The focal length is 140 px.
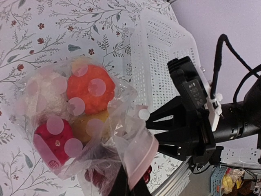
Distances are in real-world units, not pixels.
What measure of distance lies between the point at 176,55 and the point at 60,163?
1.631 ft

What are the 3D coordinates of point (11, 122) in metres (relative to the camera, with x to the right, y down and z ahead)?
(-0.232, 0.050, 0.202)

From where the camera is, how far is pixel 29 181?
202 mm

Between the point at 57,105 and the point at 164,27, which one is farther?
the point at 164,27

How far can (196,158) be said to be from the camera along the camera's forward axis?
0.152m

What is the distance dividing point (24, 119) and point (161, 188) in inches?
18.50

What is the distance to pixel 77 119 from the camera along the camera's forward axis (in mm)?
196

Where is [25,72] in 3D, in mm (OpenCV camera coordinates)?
(-213, -49, 227)

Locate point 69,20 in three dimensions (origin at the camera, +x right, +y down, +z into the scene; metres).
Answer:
(-0.150, -0.190, 0.290)

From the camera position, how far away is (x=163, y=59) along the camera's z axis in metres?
0.477

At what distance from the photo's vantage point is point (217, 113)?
141mm

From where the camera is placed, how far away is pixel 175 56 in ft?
1.622

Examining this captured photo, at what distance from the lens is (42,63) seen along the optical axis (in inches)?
9.86

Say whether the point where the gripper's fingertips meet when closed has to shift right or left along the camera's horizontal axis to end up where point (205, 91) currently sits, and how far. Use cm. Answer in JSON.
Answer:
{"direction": "right", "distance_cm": 7.0}

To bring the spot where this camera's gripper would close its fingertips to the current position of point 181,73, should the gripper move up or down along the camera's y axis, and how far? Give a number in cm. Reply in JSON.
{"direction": "up", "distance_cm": 7.1}

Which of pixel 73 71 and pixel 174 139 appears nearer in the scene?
pixel 174 139

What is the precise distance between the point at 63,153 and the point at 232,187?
3.498 ft

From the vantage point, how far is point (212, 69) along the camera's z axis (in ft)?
1.982

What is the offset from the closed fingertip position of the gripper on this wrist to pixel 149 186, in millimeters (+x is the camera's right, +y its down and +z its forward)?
(67, 239, 291)

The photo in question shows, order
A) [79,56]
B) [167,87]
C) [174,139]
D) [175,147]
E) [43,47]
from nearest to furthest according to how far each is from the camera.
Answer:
1. [174,139]
2. [175,147]
3. [43,47]
4. [79,56]
5. [167,87]

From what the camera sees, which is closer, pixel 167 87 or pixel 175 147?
pixel 175 147

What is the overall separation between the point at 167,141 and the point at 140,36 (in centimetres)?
24.1

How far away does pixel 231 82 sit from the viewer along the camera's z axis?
0.546 metres

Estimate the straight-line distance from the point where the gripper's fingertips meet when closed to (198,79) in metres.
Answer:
0.091

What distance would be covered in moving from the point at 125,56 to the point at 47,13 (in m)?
0.244

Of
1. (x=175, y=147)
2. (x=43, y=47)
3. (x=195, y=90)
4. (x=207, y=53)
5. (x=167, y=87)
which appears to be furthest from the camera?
(x=207, y=53)

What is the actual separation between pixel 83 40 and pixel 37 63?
0.127 m
